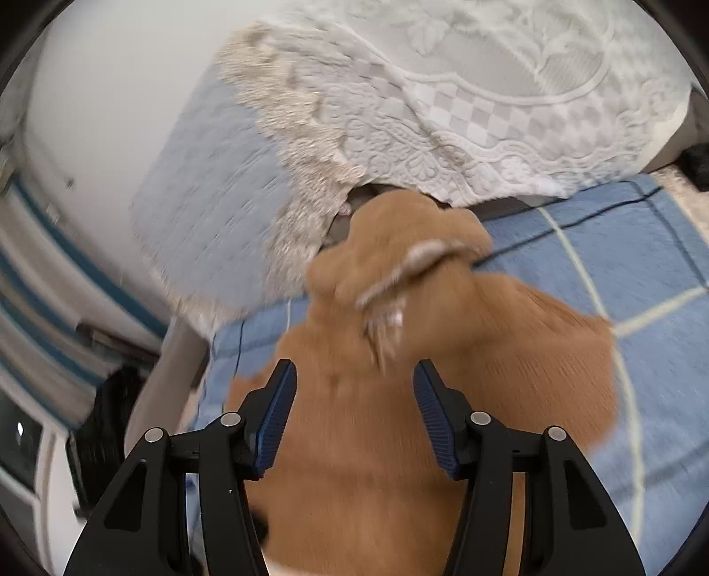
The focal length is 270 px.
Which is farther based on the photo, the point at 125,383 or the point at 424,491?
the point at 125,383

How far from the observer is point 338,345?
360mm

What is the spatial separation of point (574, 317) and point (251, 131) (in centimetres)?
49.5

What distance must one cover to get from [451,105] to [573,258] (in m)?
0.24

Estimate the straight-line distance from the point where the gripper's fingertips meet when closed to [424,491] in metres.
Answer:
0.16

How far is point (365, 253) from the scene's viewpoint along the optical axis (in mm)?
281

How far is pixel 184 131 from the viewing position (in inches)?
15.61

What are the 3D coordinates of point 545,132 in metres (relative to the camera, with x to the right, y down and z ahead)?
(0.244, -0.207, 0.231)

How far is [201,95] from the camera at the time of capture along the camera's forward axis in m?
0.34

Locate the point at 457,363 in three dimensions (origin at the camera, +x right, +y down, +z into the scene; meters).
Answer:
(0.097, 0.063, 0.234)

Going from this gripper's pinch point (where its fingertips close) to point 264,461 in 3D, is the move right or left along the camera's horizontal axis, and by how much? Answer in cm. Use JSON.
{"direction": "left", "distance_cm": 2.7}

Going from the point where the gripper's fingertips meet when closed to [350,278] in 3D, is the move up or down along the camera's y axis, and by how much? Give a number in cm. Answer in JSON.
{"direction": "up", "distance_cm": 5.6}

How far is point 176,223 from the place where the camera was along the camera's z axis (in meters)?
0.52

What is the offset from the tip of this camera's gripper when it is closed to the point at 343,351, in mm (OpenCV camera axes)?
(-12, 36, 225)

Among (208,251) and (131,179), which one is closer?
(208,251)

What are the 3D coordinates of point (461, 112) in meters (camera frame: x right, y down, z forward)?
(0.136, -0.228, 0.262)

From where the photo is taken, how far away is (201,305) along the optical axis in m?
0.68

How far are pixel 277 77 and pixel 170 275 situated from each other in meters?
0.59

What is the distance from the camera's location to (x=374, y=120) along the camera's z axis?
0.32 metres

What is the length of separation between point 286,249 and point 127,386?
1.14 meters

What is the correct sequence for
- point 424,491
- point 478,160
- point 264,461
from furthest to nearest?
point 478,160 > point 424,491 > point 264,461

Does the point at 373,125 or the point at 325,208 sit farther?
the point at 325,208

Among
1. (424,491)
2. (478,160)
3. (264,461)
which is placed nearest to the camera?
(264,461)

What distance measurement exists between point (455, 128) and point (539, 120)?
0.388ft

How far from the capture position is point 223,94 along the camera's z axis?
335 millimetres

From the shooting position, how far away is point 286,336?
0.42m

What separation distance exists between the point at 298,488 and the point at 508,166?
18.47 inches
